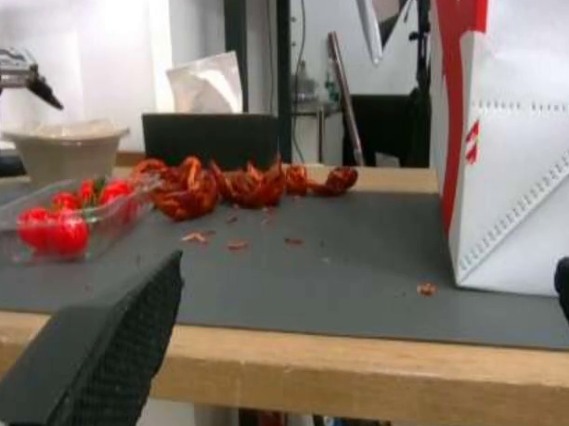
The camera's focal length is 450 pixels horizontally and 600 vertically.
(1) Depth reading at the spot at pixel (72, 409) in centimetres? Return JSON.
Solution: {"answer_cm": 7.4}
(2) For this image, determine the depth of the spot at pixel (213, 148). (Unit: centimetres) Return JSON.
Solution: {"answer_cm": 84.5}
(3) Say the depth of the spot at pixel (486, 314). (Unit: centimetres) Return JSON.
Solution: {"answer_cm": 27.8}
